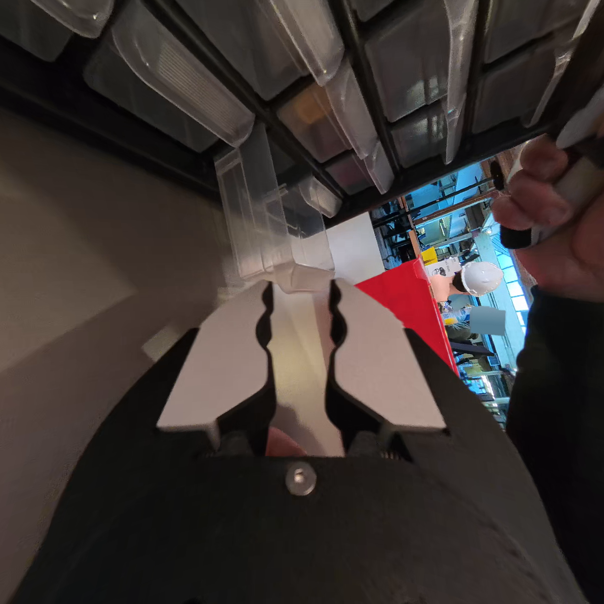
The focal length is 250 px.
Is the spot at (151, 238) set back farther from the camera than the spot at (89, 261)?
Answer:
Yep.
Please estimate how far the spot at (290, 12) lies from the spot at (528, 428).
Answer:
Approximately 33.3 centimeters.
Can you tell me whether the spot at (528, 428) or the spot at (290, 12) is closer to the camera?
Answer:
The spot at (290, 12).
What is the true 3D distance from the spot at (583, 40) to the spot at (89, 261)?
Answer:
Approximately 23.7 centimeters.
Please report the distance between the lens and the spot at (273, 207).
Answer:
Approximately 12.2 centimeters.
